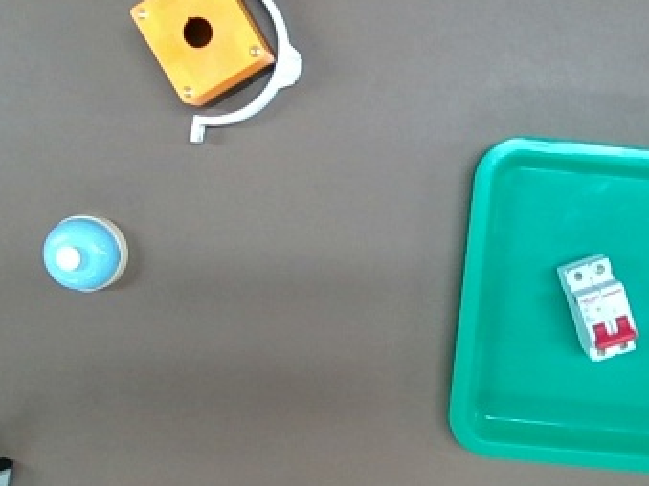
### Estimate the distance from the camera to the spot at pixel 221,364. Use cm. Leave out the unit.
65.0

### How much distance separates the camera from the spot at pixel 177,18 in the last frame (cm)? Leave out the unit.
55.6

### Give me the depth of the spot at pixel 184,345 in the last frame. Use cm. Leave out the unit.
65.2

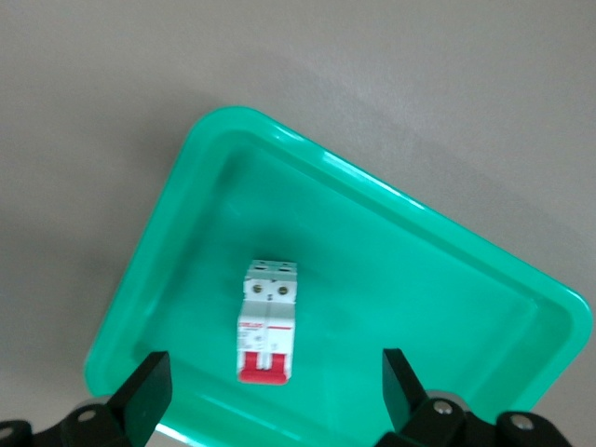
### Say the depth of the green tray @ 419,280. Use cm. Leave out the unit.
29.0

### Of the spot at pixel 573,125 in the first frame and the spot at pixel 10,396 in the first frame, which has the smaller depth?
spot at pixel 573,125 in the first frame

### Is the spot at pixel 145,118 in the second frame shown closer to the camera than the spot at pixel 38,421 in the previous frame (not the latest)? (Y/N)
Y

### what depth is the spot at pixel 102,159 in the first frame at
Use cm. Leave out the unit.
64.2

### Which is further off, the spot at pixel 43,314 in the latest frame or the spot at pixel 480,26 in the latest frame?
spot at pixel 43,314 in the latest frame

